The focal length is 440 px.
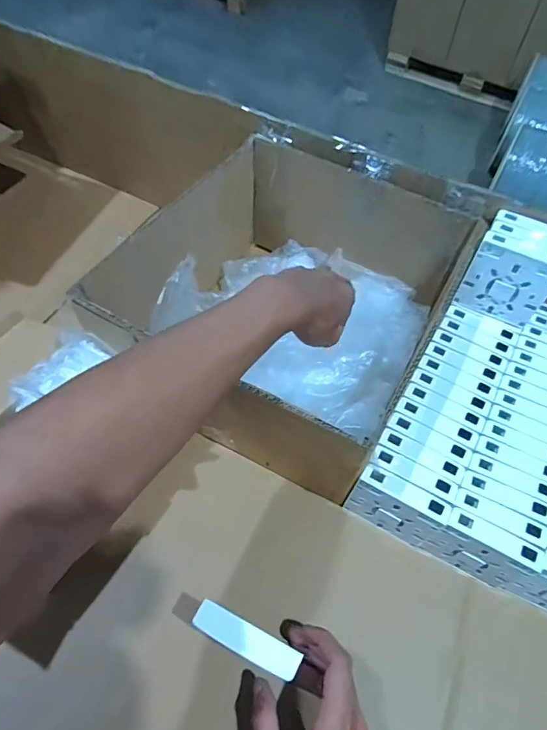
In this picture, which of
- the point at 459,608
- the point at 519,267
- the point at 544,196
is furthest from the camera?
the point at 544,196

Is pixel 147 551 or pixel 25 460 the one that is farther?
pixel 147 551

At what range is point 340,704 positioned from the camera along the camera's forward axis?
0.937 feet

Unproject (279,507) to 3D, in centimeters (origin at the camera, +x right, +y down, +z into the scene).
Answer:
(0.6, 15.4, 45.2)

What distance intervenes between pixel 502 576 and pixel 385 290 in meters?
0.369

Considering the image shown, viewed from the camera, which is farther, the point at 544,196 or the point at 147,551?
the point at 544,196

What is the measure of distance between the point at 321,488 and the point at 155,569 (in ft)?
0.605

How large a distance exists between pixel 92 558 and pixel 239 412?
0.196 m

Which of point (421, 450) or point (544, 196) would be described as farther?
point (544, 196)

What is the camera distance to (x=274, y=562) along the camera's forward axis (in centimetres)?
41.8

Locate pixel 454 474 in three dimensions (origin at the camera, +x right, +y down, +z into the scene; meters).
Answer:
(0.170, 0.104, 0.392)

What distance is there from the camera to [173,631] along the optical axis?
15.04 inches

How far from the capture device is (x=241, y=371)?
333 millimetres

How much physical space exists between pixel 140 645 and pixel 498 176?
84.83 inches

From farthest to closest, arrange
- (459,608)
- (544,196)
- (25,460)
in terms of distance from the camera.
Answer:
(544,196), (459,608), (25,460)

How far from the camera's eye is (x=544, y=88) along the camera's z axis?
206.1 centimetres

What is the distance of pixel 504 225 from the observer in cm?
46.8

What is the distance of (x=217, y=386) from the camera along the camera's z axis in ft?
1.002

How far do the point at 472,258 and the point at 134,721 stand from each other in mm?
543

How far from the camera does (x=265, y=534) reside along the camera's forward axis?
17.13 inches

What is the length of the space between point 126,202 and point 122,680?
640 millimetres

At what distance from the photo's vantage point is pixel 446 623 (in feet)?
1.256

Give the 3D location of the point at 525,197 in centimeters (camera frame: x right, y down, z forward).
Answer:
(106.6, -69.1, 188.3)
